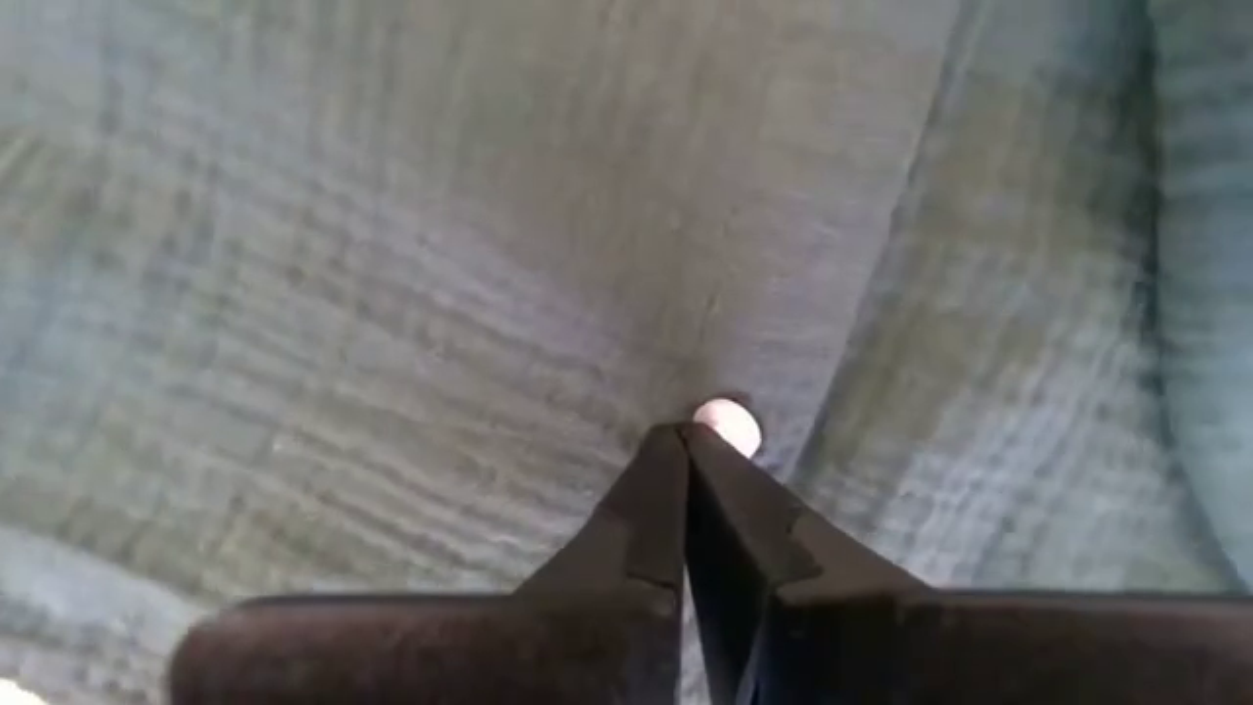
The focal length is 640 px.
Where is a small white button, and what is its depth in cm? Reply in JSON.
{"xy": [719, 412], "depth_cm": 10.6}
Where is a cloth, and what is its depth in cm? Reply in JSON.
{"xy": [419, 234], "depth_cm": 9.9}
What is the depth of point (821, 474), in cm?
11.0
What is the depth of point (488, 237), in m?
0.100
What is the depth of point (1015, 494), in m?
0.110
